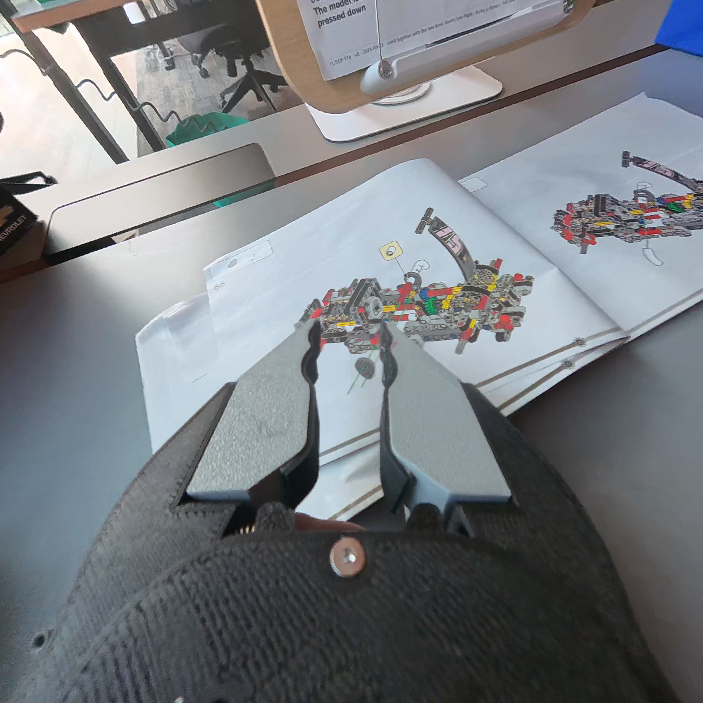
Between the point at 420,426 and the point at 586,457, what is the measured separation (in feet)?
0.429

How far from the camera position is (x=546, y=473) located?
0.067 meters

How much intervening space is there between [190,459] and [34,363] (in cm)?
26.7

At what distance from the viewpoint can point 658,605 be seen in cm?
12.2

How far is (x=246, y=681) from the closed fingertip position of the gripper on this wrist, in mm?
129

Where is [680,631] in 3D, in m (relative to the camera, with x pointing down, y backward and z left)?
(0.111, -0.117, -0.131)

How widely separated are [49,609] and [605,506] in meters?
0.278

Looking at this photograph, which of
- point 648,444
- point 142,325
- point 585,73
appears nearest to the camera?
point 648,444

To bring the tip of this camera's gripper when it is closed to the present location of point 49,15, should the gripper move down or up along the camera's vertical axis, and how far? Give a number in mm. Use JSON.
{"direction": "up", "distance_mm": 1040}

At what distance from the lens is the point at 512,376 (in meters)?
0.157

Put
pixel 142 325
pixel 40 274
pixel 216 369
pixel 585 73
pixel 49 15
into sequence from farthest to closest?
pixel 49 15, pixel 585 73, pixel 40 274, pixel 142 325, pixel 216 369

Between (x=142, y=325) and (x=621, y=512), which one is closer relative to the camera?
(x=621, y=512)

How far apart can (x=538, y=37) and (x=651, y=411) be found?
35.9cm

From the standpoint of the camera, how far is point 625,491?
143 mm

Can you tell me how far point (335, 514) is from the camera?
0.460ft

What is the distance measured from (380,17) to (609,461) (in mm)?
355

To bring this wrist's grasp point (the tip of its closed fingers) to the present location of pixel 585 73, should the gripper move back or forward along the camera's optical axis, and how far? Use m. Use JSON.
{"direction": "forward", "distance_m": 0.199}

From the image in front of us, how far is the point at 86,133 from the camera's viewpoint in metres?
2.128

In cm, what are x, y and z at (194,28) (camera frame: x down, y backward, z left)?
(-123.4, -112.7, 59.9)

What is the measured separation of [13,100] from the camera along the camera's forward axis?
263.5cm

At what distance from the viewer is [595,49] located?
0.379 metres

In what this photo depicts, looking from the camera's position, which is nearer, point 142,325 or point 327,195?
point 142,325

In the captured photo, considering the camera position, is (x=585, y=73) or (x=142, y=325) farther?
(x=585, y=73)

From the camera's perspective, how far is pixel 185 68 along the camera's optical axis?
8.661ft

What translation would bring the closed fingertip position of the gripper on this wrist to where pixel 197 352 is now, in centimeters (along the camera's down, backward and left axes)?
(1.5, -6.2, 11.2)

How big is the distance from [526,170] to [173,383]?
1.132ft

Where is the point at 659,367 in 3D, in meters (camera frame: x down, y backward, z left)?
(0.009, -0.170, -0.178)
